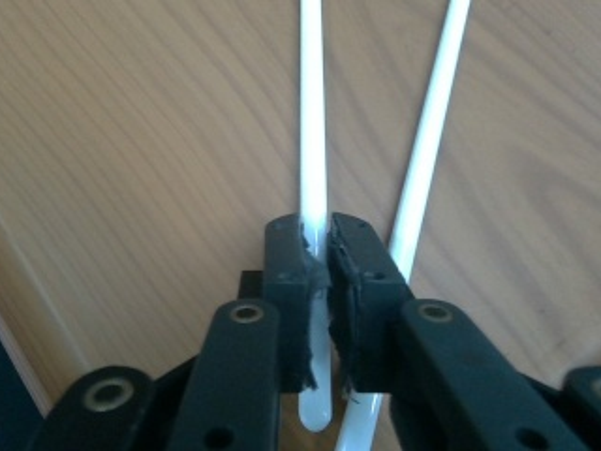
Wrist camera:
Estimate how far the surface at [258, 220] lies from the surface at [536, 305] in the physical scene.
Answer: approximately 8.0 cm
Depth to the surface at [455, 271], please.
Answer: approximately 11.5 cm
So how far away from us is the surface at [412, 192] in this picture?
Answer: approximately 11.9 cm
